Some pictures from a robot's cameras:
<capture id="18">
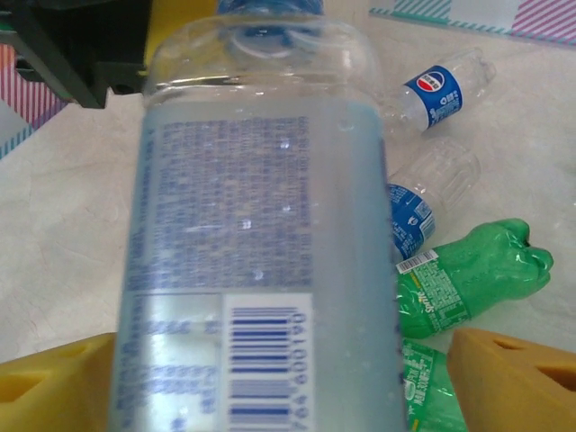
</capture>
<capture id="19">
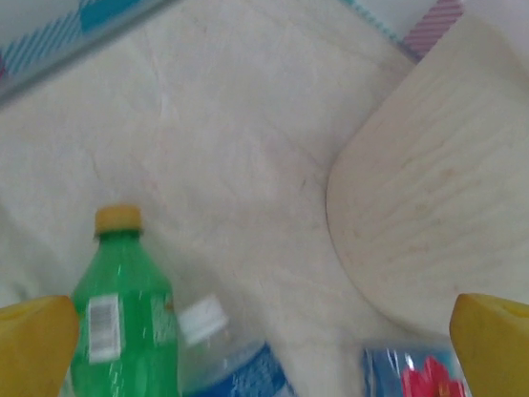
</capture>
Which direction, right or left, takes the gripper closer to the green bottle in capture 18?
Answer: right
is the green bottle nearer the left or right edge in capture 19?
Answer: left
